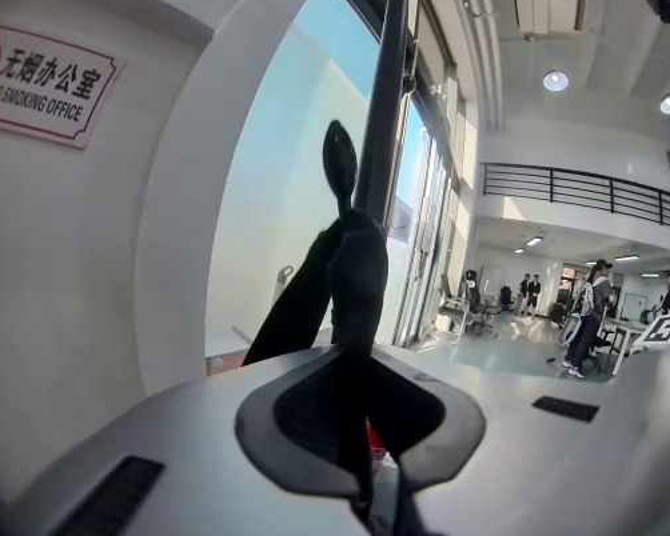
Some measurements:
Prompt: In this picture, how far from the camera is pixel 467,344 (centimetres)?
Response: Close to 270.7 centimetres.

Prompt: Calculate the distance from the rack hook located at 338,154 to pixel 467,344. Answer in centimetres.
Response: Approximately 356.0 centimetres.

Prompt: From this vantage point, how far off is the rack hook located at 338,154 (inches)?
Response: It's roughly 4.1 inches from the lens.

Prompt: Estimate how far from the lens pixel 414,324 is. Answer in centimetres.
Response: 234.8 centimetres, roughly.

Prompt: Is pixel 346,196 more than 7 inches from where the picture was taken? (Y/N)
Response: N

